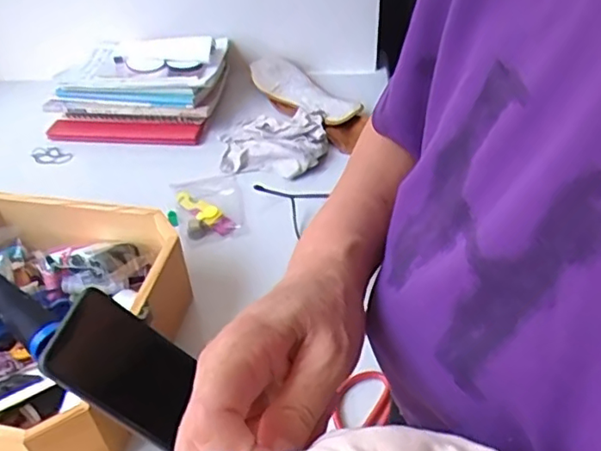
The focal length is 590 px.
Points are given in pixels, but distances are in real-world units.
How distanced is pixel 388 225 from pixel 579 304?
0.478 feet

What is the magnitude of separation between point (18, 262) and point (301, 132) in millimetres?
377

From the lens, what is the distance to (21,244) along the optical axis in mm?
621

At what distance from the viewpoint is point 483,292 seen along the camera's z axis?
23.3cm

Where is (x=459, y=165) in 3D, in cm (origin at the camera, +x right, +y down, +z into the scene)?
(7.1, -2.7, 26.4)

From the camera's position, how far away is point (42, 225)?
2.009ft

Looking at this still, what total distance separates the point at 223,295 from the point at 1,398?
0.226 m

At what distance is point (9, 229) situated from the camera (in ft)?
1.990

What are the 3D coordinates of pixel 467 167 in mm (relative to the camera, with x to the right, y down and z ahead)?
(72, -25, 258)

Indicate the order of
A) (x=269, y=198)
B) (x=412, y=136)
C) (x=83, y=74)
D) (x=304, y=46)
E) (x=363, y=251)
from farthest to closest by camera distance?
(x=304, y=46) > (x=83, y=74) > (x=269, y=198) > (x=412, y=136) > (x=363, y=251)

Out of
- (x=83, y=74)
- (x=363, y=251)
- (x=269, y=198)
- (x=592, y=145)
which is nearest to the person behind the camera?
(x=592, y=145)

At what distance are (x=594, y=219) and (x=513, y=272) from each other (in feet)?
0.122

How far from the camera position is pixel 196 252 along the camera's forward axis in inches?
25.34

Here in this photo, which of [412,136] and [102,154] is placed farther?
[102,154]

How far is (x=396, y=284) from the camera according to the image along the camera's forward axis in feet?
0.971

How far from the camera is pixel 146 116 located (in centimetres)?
86.9

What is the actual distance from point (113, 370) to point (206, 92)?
43.4 centimetres

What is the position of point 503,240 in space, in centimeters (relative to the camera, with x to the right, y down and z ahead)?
(7.5, 0.6, 22.1)

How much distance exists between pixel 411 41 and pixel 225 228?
37.9cm

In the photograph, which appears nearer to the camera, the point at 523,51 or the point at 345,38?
the point at 523,51

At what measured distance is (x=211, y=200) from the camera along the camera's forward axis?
71.0cm

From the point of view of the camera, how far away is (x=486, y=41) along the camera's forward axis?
25.0 centimetres

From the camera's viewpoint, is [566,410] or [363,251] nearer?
[566,410]
